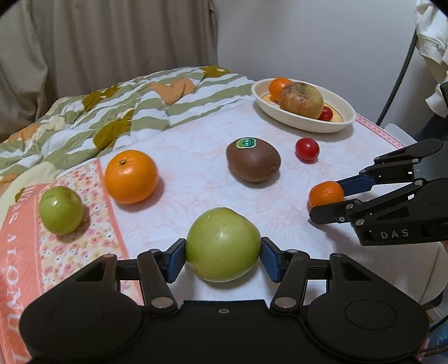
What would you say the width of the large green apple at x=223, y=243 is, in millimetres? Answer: 50 millimetres.
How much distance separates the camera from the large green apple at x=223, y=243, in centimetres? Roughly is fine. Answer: 13 centimetres.
